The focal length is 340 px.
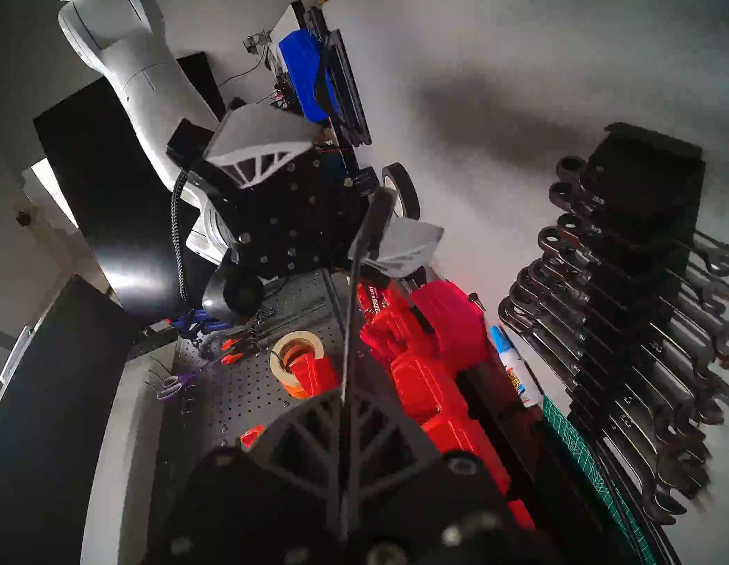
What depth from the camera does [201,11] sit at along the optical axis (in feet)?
6.005

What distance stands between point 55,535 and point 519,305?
913 millimetres

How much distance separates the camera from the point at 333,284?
3.284 feet

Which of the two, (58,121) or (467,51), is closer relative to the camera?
(467,51)

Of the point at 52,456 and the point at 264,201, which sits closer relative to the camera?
the point at 264,201

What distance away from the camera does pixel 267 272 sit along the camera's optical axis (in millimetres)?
207

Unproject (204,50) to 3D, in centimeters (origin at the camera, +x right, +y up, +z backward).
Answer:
(-100.3, 150.0, -196.3)

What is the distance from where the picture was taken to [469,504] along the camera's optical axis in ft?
0.208

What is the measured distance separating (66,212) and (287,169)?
1.386m

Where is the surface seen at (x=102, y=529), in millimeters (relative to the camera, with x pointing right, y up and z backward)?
(-672, -631, -669)

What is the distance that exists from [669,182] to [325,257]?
183mm

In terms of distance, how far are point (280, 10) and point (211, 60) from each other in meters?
0.539

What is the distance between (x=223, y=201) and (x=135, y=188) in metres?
0.764

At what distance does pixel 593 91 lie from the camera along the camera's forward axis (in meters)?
0.174

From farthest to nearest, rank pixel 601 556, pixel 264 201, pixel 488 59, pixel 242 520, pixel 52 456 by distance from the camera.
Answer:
pixel 52 456 > pixel 601 556 > pixel 488 59 > pixel 264 201 > pixel 242 520

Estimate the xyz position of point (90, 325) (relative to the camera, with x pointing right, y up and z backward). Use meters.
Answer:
(-0.779, -0.116, -0.847)

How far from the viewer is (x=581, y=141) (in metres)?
0.202

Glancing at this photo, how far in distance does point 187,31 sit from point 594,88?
256.7cm

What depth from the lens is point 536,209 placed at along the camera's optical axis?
11.02 inches

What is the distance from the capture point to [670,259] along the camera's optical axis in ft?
0.495

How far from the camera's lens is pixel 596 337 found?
0.196 metres

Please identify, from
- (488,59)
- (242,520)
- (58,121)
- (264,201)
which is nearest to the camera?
(242,520)

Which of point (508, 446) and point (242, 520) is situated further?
point (508, 446)
